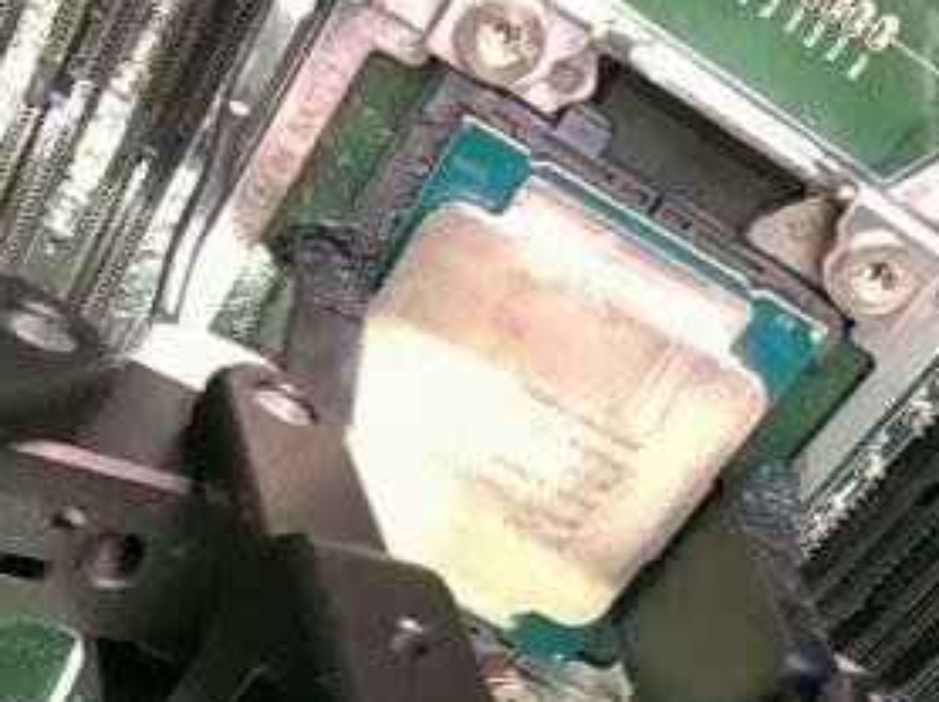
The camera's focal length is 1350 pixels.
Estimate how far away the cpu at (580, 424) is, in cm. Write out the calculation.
True size ≈ 4.2 cm
Edge pixels: (369, 302), (703, 495)
Size in the image = √((703 - 369)² + (495 - 302)²) = 386 px
Depth = focal length · true size / size in the image = 1350 · 4.2 / 386 = 14.7 cm
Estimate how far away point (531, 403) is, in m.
0.143
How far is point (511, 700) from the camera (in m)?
0.172
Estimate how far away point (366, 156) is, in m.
0.137
